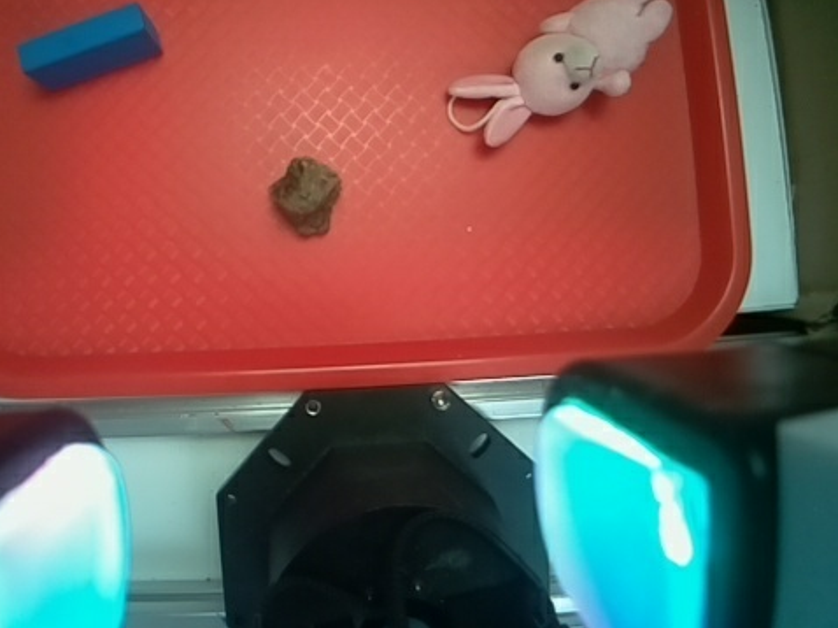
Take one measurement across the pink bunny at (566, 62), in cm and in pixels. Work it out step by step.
Real size ≈ 11.3 cm
Opposite edges: (447, 113), (670, 19)
Size in the image = √((670 - 447)² + (113 - 19)²) = 242 px
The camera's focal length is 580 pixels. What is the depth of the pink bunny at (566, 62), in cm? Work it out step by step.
Depth = focal length × real size / size in the image = 580 × 11.3 / 242 = 27.1 cm
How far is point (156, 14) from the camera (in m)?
0.289
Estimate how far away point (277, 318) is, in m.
0.280
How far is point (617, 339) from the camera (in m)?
0.277
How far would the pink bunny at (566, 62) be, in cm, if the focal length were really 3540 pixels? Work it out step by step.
Depth = focal length × real size / size in the image = 3540 × 11.3 / 242 = 165.3 cm
